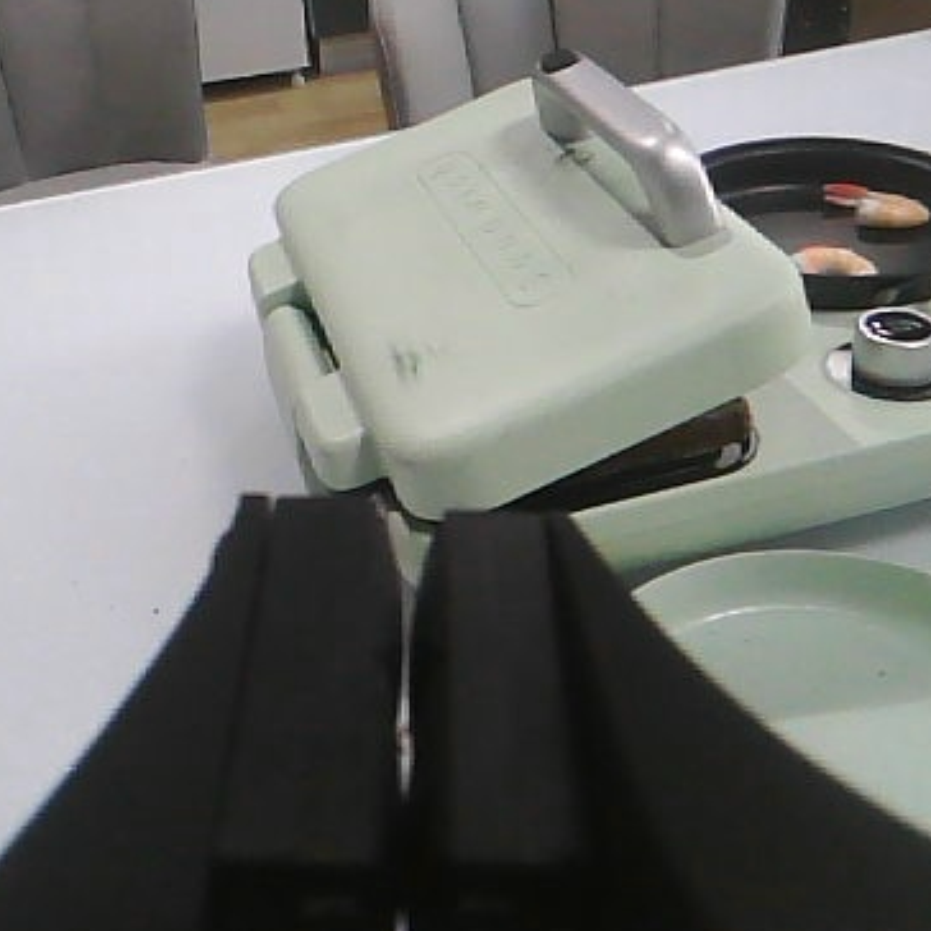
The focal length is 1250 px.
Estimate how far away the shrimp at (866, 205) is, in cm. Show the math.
True size: about 5.2 cm
Edges: (824, 196), (926, 220)
Apparent size = sqrt((926 - 824)^2 + (220 - 196)^2) = 105 px
Depth = focal length * true size / apparent size = 1250 * 5.2 / 105 = 61.9 cm
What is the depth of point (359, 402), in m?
0.47
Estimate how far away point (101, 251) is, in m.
0.82
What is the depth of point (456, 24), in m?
1.41
